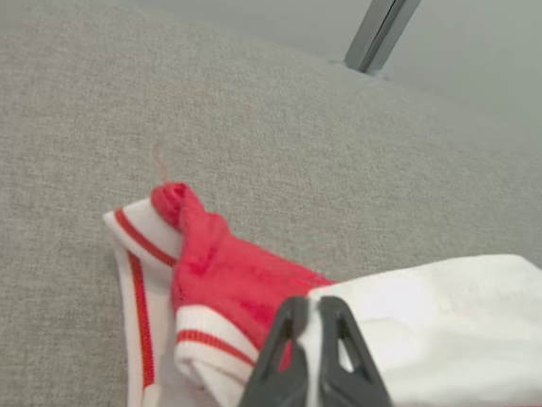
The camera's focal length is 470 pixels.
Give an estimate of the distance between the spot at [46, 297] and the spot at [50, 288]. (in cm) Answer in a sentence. The actual distance between the spot at [46, 297] and the spot at [50, 288] is close to 0.4 cm.
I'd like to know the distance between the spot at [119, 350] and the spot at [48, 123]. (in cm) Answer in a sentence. The actual distance between the spot at [119, 350] and the spot at [48, 123] is close to 11.7 cm.
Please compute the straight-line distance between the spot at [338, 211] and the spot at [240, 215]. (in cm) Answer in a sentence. The segment joining the spot at [338, 211] and the spot at [240, 215] has a length of 5.5 cm.
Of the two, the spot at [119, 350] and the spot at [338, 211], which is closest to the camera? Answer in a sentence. In this photo, of the spot at [119, 350] and the spot at [338, 211], the one closer to the camera is the spot at [119, 350].
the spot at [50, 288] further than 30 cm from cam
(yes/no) no
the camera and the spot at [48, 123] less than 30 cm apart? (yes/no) yes
